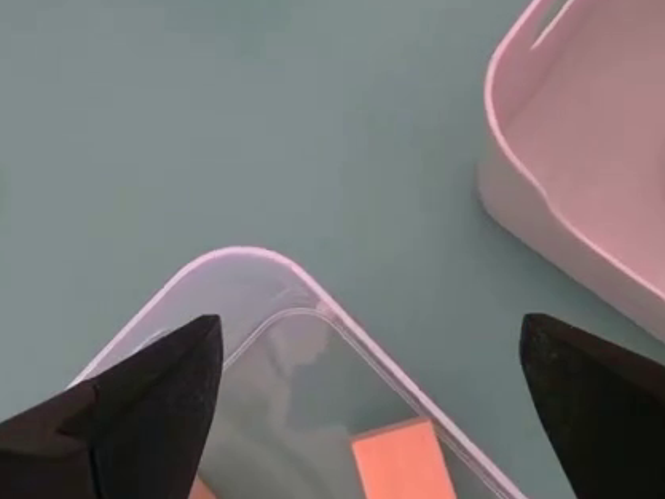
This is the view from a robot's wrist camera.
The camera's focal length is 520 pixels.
How far off is the surface at <286, 98> from whoever took this picture in cm?
=> 22.6 centimetres
From the surface at <161, 153>, how far is the surface at <165, 163> in cm?
=> 0.5 centimetres
What's the distance from my viewpoint to the surface at <165, 163> in cm?
=> 22.9 centimetres
What's the length of the vector from the surface at <458, 53> to the surface at <329, 155> in cm?
=> 6.9 centimetres
Please report the distance between the lens and the surface at <338, 168>. Answer in cm.
=> 21.8 centimetres
Which of the surface at <621, 338> and the surface at <161, 153> is at the greater distance from the camera?
=> the surface at <161, 153>
